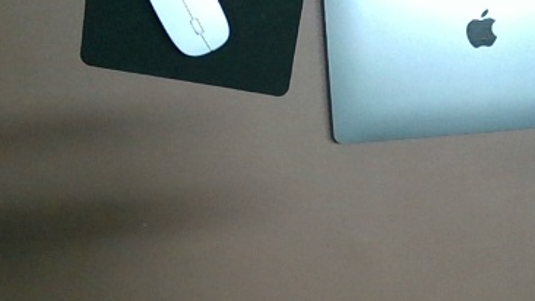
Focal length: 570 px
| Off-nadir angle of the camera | 15° |
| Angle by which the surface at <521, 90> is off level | 1° |
